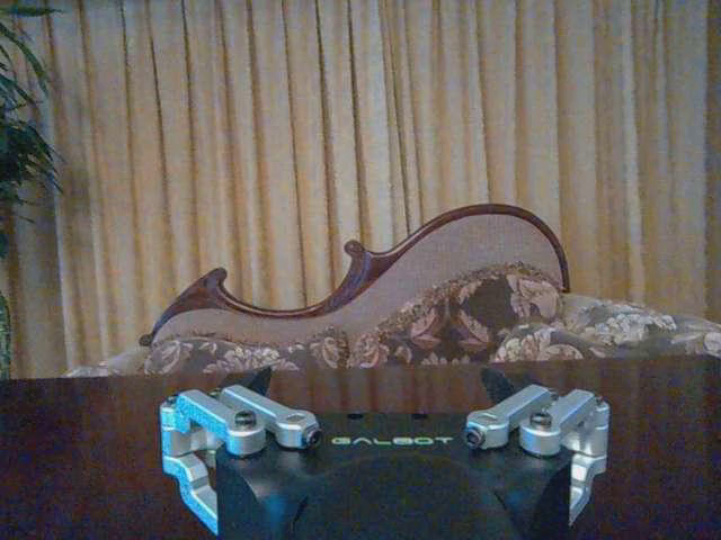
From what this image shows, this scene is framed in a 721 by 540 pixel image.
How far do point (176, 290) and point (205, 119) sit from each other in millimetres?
914

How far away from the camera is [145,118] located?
229.3 cm

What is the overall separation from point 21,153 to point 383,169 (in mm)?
1596

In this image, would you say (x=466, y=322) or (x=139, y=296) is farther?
(x=139, y=296)

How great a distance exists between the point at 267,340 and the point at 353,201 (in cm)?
88.2

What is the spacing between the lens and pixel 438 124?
2.209 metres

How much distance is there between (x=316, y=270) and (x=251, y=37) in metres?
1.233

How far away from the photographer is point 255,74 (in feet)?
7.335

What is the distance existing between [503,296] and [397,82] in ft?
4.317

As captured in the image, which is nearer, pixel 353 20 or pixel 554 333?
pixel 554 333

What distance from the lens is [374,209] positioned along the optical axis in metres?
2.199

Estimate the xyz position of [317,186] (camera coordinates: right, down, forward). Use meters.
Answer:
(-0.197, -0.439, 2.240)

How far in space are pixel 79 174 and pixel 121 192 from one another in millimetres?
247

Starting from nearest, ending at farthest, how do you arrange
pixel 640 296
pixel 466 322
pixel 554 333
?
1. pixel 554 333
2. pixel 466 322
3. pixel 640 296

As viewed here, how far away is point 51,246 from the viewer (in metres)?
2.362

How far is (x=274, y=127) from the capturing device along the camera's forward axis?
2239 mm

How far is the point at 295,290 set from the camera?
2290mm

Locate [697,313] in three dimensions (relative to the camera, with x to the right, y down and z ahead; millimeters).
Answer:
(1681, 202, 2146)

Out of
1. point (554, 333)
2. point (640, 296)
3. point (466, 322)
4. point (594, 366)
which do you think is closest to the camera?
point (594, 366)

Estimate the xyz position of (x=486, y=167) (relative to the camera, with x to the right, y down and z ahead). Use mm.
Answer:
(649, -527, 2193)

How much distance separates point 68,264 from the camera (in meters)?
2.350

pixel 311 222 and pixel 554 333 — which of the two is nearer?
pixel 554 333

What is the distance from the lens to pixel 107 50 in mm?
2283
